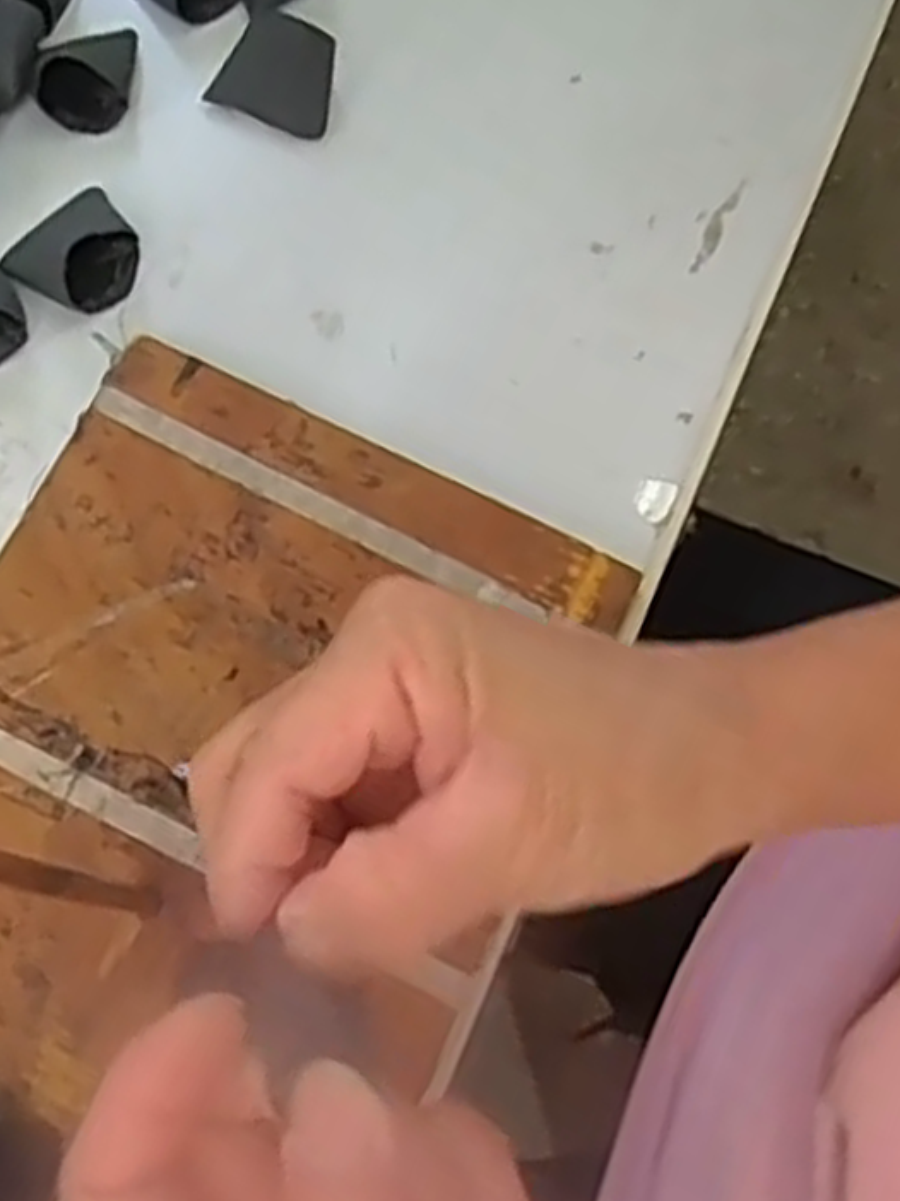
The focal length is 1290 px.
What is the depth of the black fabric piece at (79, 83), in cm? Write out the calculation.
Edge pixels: (34, 79), (134, 79)
True size ≈ 3.5 cm
Size in pixels = 134 − 34 = 100 px
Distance from the camera = focal length × true size / size in pixels = 1290 × 3.5 / 100 = 45.1 cm
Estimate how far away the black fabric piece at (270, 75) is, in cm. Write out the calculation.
Edge pixels: (210, 84), (326, 131)
True size ≈ 4.4 cm
Size in pixels = √((326 − 210)² + (131 − 84)²) = 125 px
Distance from the camera = focal length × true size / size in pixels = 1290 × 4.4 / 125 = 45.4 cm
